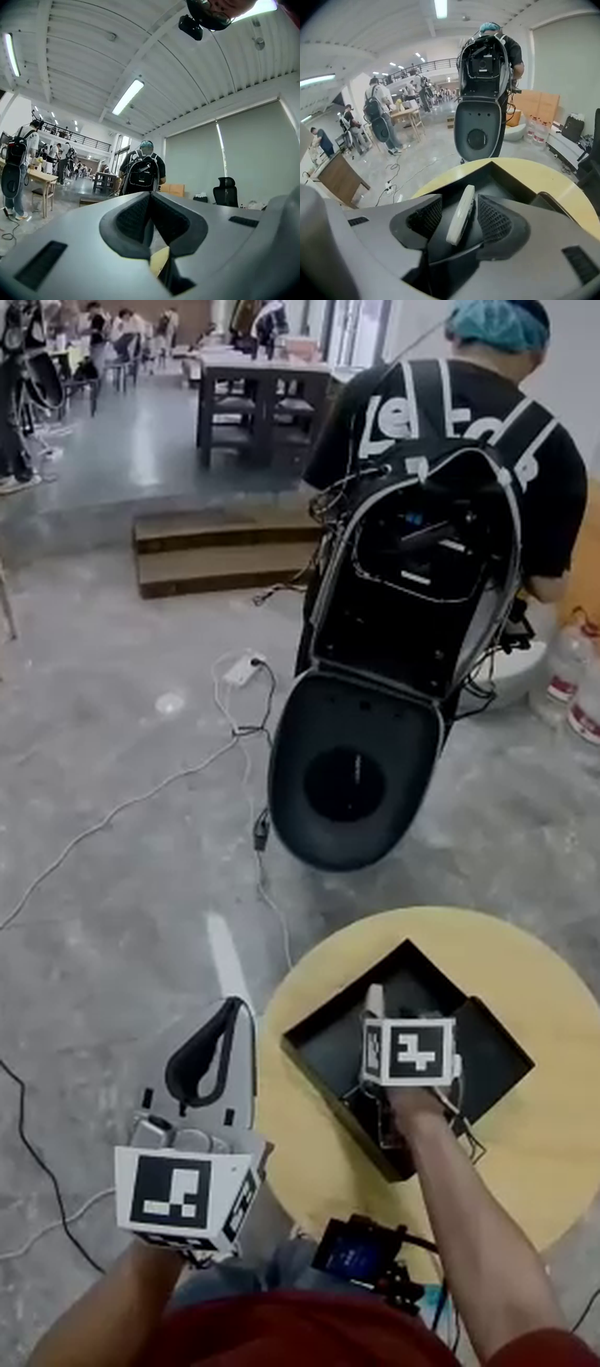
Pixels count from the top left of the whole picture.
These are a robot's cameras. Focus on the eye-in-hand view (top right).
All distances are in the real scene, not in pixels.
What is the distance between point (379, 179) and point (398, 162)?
1.696 ft

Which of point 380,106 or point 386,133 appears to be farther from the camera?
point 386,133

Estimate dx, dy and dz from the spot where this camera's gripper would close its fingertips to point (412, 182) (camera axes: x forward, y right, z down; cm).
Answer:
(122.6, -61.1, 45.0)

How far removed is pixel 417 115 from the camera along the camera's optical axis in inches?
90.62

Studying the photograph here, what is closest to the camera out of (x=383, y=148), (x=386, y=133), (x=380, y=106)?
(x=380, y=106)

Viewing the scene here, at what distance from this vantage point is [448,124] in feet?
9.496

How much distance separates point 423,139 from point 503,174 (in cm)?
243.9

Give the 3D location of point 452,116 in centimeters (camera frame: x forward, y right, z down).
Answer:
(330.2, 6.7, -129.4)

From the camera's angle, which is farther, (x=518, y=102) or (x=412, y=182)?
(x=518, y=102)

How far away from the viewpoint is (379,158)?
2069mm

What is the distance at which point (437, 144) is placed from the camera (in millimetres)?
2104

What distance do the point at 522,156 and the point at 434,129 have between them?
2527 mm

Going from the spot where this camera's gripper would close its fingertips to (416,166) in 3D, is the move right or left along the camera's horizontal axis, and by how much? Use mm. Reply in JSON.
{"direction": "left", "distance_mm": 622}

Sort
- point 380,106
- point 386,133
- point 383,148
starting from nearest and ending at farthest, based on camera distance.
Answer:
point 380,106 → point 386,133 → point 383,148

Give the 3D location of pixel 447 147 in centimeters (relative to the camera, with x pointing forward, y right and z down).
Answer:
(193.6, -4.5, -4.4)

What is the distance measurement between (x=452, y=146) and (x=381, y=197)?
1.639m

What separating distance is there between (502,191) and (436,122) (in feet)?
11.852

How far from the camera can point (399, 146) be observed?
209.9 centimetres

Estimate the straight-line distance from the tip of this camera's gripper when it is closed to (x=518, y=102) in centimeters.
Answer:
268.9

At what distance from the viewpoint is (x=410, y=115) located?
1.891 m

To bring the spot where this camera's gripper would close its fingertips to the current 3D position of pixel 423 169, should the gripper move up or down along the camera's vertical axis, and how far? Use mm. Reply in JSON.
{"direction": "down", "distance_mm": 286}

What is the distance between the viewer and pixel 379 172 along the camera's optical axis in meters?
1.619

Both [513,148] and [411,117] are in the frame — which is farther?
[411,117]

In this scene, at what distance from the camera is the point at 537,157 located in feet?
3.837

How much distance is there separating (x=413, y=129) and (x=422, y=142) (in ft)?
1.354

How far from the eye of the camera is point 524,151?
1343mm

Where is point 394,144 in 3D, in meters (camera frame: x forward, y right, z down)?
(1.979, -1.348, -0.123)
